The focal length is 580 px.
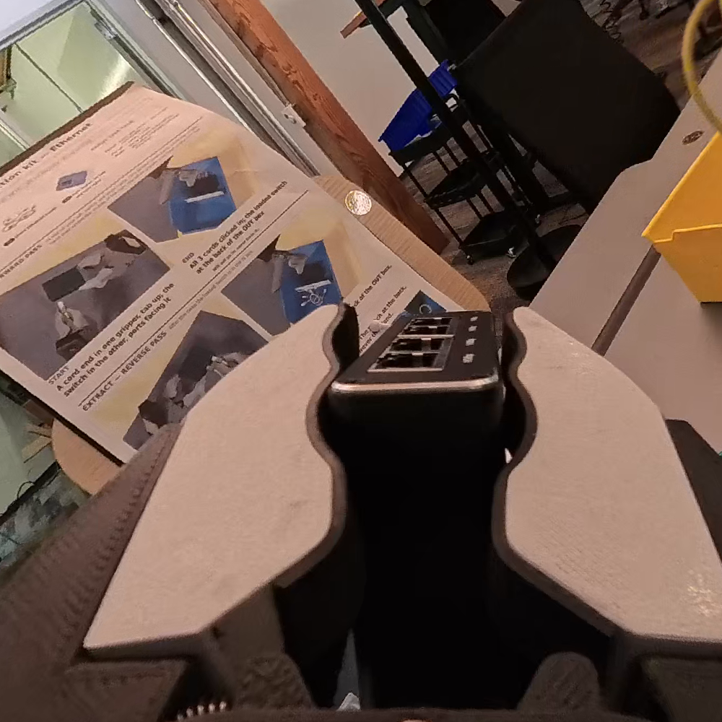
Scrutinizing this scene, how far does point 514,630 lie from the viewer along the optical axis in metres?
0.073

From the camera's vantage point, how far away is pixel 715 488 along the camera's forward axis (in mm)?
75

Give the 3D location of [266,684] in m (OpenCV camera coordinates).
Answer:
(-0.009, 0.032, 0.061)

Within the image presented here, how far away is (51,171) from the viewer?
0.551 metres

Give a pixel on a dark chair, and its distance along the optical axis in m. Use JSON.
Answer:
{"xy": [557, 87], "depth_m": 1.087}

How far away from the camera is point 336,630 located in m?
0.078

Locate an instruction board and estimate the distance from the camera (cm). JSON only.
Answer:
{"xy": [129, 260], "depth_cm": 49.3}

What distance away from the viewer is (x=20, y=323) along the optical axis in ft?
1.527

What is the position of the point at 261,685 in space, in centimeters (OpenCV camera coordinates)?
(-0.9, 3.2, 6.0)

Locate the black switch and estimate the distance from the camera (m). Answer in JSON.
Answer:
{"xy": [418, 417], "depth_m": 0.093}

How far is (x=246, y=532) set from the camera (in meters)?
0.078

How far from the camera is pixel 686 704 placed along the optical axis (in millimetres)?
54

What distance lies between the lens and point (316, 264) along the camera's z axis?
0.522 m
